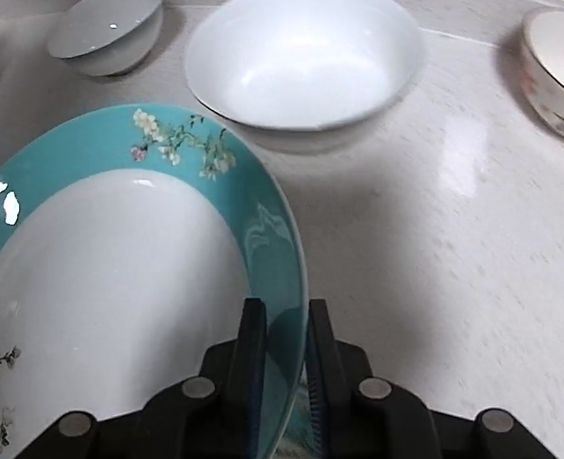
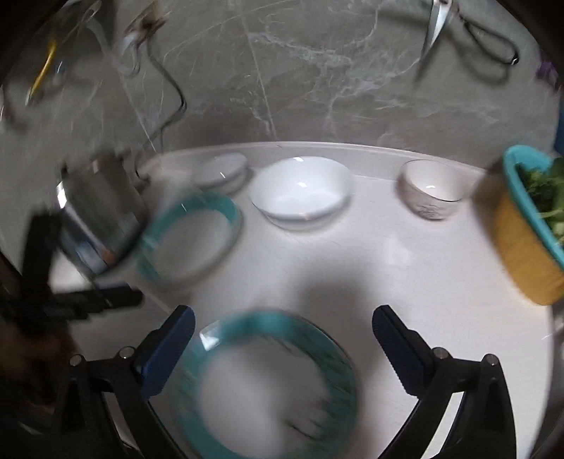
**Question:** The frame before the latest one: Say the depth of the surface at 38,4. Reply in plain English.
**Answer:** The depth is 43.2 cm.

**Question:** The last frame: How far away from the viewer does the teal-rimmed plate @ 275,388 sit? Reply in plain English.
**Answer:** About 19.1 cm from the camera.

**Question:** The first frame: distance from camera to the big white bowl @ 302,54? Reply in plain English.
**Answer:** Estimated at 32.8 cm.

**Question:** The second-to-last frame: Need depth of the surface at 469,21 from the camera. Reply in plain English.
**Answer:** Roughly 28.5 cm.

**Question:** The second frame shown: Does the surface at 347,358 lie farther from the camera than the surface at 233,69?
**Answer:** No.

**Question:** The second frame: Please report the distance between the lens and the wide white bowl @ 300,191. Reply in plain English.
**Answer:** The wide white bowl @ 300,191 sits about 40.4 cm away.

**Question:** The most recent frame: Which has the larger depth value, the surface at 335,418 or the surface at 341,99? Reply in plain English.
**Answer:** The surface at 341,99 lies farther out.

